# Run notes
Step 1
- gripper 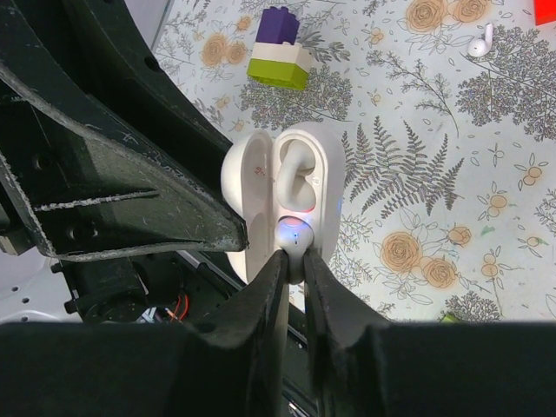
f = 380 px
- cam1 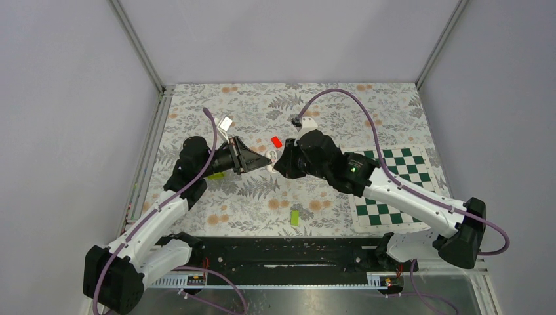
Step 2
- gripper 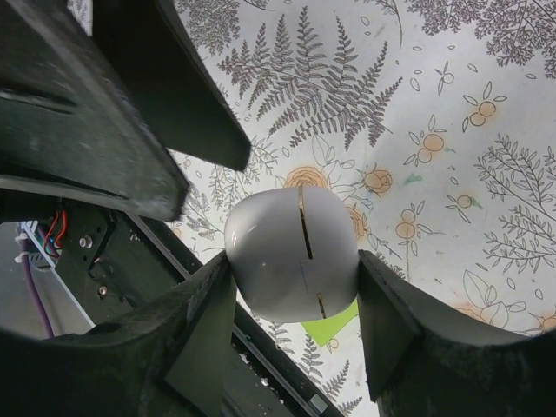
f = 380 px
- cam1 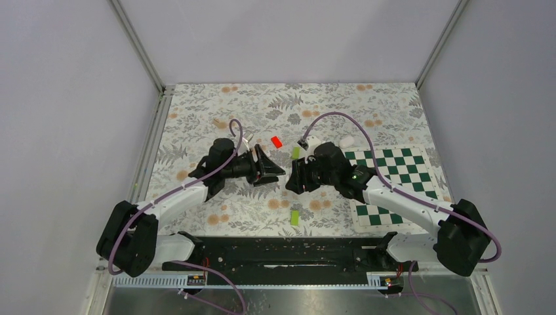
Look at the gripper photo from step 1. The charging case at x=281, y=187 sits 135 mm from the camera.
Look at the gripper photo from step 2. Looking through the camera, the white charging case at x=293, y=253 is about 118 mm away.
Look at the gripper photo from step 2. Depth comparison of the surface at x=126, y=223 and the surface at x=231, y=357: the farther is the surface at x=126, y=223.
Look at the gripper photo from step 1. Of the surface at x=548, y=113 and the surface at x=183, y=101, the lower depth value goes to the surface at x=183, y=101.
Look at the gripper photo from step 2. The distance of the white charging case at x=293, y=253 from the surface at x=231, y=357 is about 246 mm.
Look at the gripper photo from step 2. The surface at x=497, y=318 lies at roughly 226 mm from the camera.
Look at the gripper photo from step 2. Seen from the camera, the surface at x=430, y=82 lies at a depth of 241 mm.
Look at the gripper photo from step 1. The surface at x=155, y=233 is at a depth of 148 mm.
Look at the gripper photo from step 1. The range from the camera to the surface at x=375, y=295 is 373 mm.
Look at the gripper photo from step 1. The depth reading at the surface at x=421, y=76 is 362 mm.
